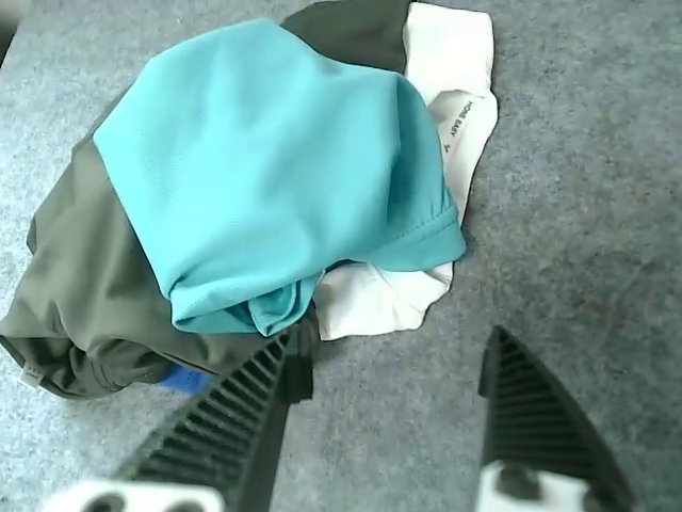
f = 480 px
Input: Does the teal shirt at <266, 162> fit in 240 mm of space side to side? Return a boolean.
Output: True
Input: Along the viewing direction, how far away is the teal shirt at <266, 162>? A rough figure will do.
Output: Roughly 21 cm from the viewpoint.
